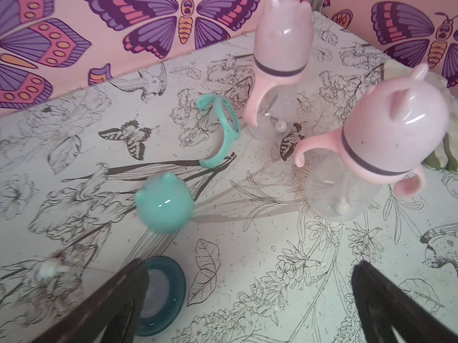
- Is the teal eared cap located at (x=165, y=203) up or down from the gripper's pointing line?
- down
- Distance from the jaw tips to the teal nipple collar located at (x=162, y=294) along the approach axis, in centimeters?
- about 6.7 centimeters
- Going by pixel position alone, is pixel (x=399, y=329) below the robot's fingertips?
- yes
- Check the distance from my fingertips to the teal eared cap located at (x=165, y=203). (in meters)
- about 0.179 meters
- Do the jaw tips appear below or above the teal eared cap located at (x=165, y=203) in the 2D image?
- below
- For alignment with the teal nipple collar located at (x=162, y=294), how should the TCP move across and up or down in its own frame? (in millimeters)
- left by 89 millimeters / down by 127 millimeters
